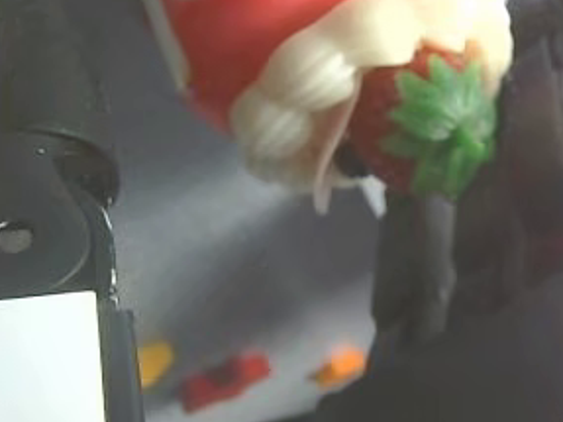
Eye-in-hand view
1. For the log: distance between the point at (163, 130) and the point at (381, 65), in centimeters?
My estimate is 9.6 centimeters.
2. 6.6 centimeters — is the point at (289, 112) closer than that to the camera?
No.
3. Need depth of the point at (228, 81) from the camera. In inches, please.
Depth: 4.5 inches.
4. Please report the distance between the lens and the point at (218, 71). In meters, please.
The point at (218, 71) sits about 0.114 meters away.
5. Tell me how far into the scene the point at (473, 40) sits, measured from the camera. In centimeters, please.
Maybe 10.5 centimeters.
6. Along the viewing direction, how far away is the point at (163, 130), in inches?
Somewhere near 7.4 inches.
